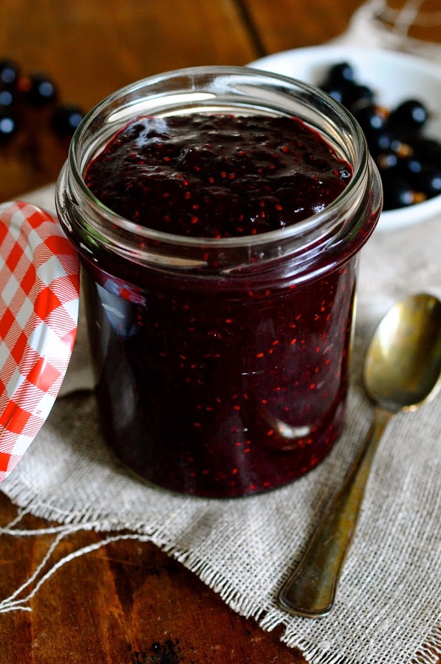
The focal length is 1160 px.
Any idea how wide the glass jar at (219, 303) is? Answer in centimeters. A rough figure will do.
7 cm
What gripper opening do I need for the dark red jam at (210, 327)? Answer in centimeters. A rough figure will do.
7 cm
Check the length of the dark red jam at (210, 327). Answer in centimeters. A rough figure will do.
10 cm
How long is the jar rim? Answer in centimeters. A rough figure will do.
7 cm
